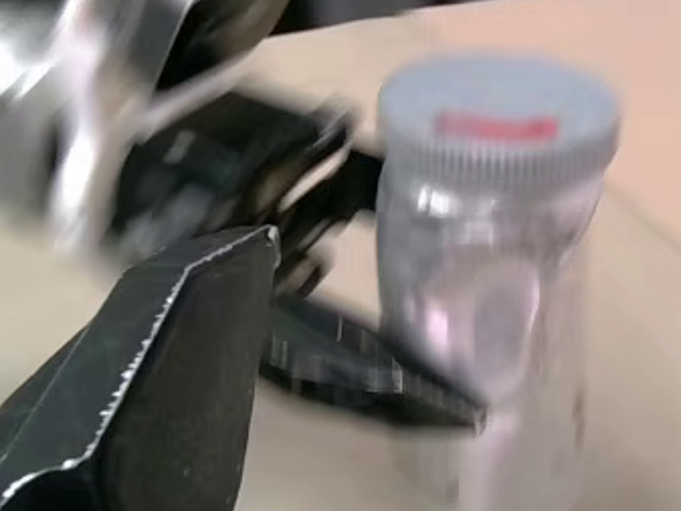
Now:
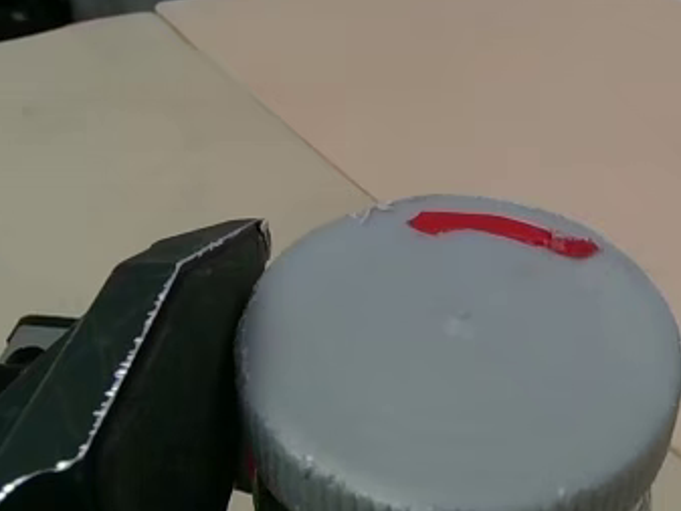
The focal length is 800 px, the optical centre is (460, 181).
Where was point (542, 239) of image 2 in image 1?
moved
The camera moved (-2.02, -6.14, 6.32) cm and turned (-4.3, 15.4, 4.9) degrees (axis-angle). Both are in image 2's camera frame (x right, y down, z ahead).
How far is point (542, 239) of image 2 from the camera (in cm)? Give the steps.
In image 1: it moved, so can't triangulate
Estimated depth ≈ 8.6 cm
